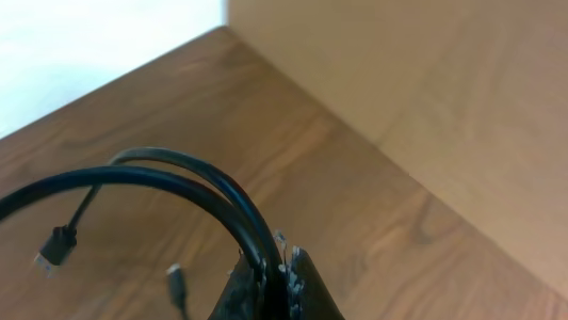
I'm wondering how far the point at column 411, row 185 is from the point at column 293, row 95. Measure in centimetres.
I'd say 26.5 centimetres.
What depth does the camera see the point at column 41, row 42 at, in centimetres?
About 46.4 centimetres.
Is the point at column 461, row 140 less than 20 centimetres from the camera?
no
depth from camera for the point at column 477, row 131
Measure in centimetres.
47.2 centimetres.
